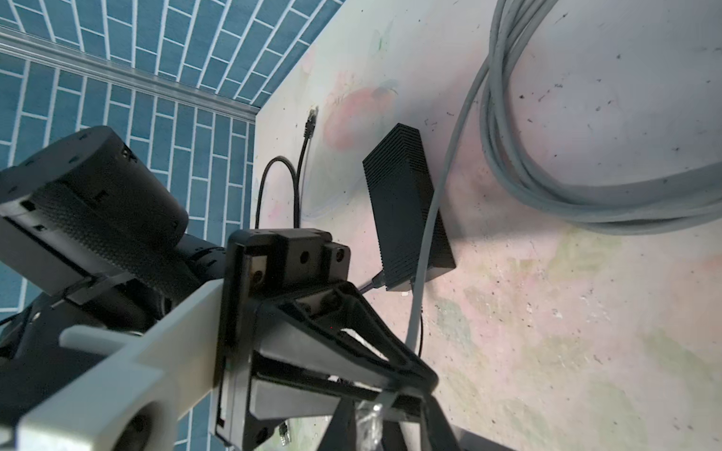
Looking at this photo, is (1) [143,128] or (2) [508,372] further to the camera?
(1) [143,128]

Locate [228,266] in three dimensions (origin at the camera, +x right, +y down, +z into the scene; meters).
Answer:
(-0.057, 0.017, 0.143)

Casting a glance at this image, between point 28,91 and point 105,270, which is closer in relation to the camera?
point 105,270

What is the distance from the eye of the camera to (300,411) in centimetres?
12.8

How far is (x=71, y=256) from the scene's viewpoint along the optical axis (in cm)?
15.9

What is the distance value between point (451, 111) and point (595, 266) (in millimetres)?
172

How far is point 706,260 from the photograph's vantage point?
5.69 inches

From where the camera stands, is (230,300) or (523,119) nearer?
(230,300)

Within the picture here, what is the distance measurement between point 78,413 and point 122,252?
0.332ft

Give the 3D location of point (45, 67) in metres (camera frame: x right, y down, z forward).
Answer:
(-0.618, -0.293, 0.680)

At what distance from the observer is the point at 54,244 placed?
0.501ft

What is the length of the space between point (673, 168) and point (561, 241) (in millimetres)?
67

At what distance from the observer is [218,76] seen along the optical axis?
0.753 metres

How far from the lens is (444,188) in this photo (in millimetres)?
290

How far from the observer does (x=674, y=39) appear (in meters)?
0.163

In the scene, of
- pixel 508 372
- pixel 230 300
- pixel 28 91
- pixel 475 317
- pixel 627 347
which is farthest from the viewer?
pixel 28 91

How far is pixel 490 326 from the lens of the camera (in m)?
0.238

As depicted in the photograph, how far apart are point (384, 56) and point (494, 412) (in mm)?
366

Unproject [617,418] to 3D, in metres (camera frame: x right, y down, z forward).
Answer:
(0.144, 0.100, 0.167)

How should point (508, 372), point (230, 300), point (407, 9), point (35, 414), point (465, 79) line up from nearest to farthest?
point (35, 414) → point (230, 300) → point (508, 372) → point (465, 79) → point (407, 9)

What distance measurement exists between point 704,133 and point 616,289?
86 millimetres

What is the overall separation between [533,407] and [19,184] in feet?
0.968

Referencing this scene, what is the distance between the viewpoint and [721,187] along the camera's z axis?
0.468ft
